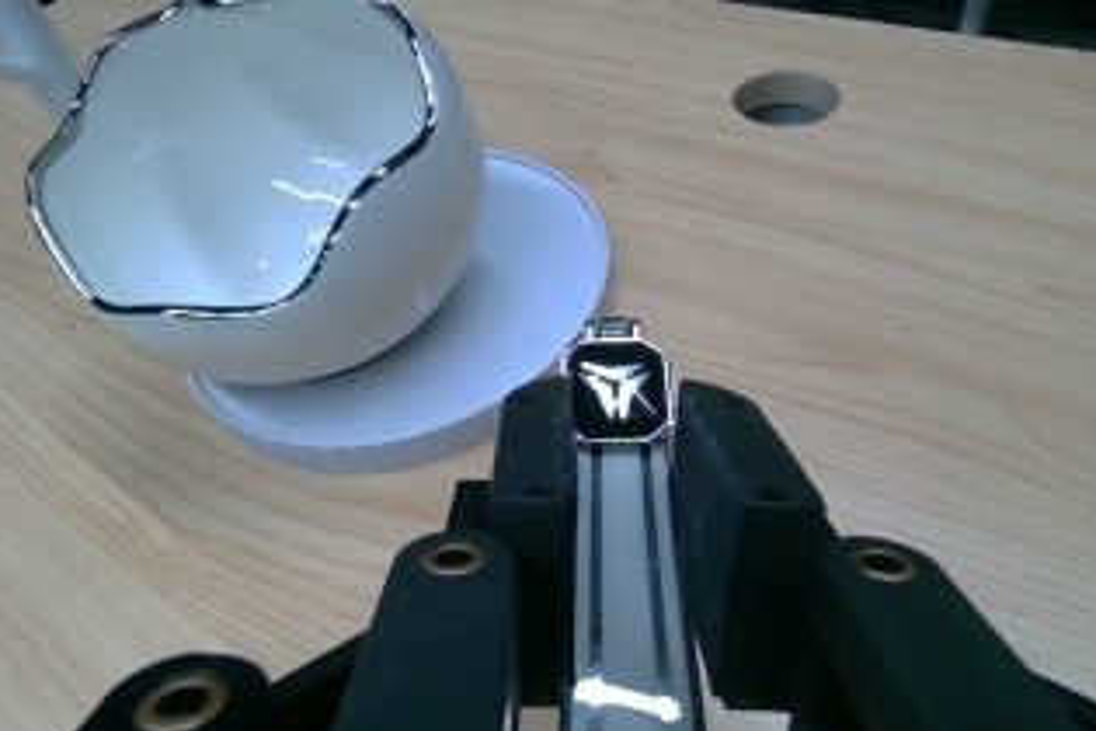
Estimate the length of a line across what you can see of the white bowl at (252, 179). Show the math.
Real span ≈ 13.4 cm
Opposite edges: (29, 191), (478, 191)
Span in the image = 478 - 29 = 449 px
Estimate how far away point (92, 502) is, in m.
0.260
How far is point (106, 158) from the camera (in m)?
0.252
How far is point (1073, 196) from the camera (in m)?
0.295
